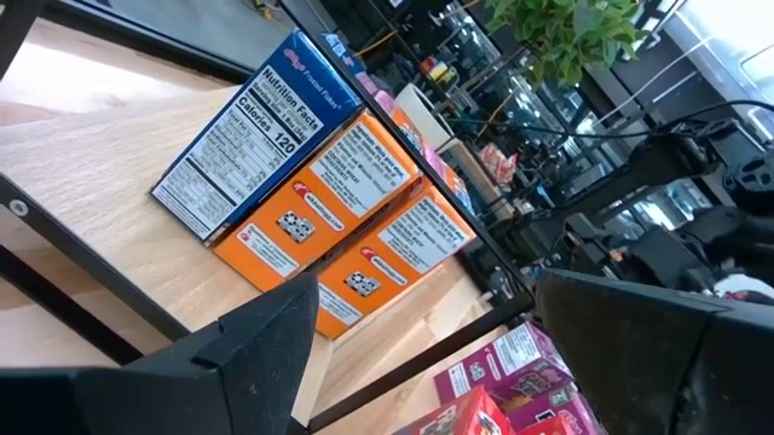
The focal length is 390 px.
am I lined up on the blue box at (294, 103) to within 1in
no

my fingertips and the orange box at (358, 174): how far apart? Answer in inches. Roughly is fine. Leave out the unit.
3

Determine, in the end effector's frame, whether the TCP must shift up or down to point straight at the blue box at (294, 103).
up

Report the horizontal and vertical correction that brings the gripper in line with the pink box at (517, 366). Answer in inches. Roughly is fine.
4 to the right; 8 down

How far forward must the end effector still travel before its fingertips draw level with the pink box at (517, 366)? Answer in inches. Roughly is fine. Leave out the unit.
8

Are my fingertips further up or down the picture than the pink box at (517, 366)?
up

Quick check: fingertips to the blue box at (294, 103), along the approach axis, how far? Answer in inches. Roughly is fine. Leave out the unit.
3

